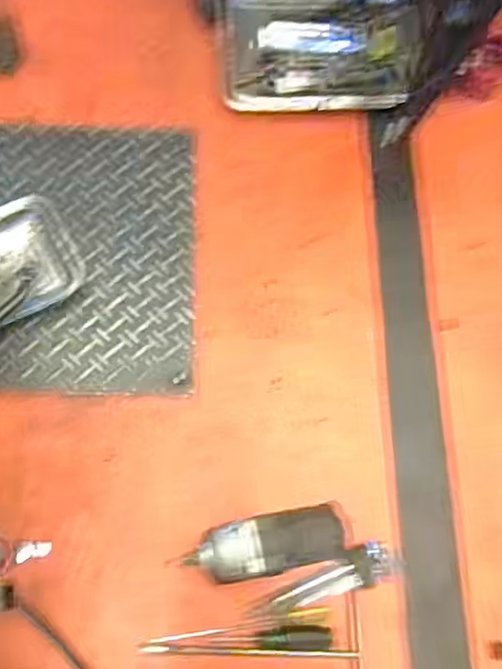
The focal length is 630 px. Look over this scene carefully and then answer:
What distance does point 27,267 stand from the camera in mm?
1004

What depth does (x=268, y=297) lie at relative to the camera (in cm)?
104.9

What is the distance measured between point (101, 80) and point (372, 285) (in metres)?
0.629

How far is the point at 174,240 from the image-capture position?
1.070 m

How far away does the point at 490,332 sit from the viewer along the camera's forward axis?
3.661 feet

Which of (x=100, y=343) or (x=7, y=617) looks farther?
(x=100, y=343)

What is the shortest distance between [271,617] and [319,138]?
0.828 meters

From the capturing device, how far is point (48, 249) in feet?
3.320

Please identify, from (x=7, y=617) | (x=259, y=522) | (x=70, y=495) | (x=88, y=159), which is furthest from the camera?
(x=88, y=159)

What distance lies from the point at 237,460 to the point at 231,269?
31.8 cm

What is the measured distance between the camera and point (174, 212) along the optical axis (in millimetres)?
1090

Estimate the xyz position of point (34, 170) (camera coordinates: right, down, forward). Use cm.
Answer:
(-38.2, -28.7, 108.7)

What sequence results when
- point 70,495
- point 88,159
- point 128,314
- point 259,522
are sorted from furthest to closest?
point 88,159
point 128,314
point 70,495
point 259,522

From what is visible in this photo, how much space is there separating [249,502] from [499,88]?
0.848 meters

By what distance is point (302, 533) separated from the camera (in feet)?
2.260

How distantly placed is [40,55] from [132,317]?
0.574 meters

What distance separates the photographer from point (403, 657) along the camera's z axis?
0.876 m

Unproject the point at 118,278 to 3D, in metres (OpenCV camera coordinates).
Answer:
(-0.220, -0.091, 1.021)

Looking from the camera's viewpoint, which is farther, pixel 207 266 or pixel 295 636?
pixel 207 266

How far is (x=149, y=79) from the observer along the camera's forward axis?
118.5 centimetres

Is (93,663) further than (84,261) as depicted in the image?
No

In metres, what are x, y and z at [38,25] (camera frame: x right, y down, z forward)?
(-0.420, -0.602, 1.235)

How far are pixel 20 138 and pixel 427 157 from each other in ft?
2.392
